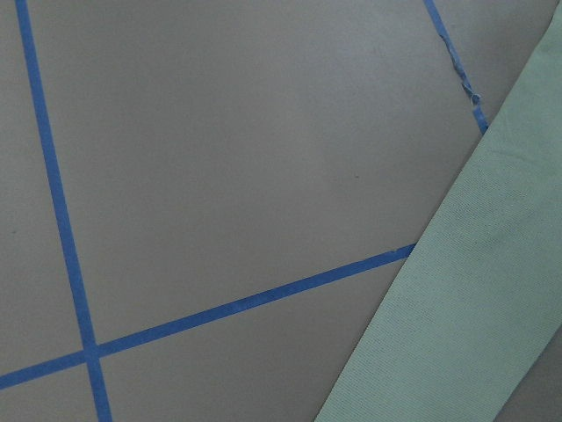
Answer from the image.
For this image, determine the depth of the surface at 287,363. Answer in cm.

33.8 cm

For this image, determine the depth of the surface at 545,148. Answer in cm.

40.9 cm

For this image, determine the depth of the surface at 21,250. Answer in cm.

33.6 cm

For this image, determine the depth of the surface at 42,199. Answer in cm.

34.7 cm

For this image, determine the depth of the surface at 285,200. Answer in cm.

36.9 cm

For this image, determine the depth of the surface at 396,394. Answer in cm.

34.0 cm

